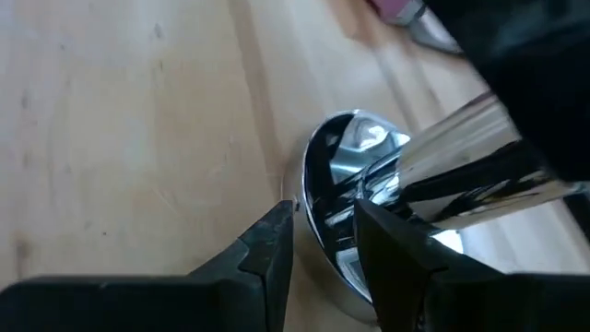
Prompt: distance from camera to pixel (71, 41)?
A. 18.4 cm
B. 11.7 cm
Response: B

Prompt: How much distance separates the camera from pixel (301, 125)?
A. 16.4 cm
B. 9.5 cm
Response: A

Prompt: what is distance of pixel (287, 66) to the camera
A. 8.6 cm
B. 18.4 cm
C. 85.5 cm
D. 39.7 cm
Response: B

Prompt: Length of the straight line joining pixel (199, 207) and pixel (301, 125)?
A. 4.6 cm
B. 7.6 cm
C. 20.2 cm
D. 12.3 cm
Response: B

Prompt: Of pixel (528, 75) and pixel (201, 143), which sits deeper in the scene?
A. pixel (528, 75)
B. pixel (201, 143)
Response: B

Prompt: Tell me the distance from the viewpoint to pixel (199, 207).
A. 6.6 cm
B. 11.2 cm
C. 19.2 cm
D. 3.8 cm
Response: B

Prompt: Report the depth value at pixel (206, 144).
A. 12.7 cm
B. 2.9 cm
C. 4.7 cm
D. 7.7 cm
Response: A

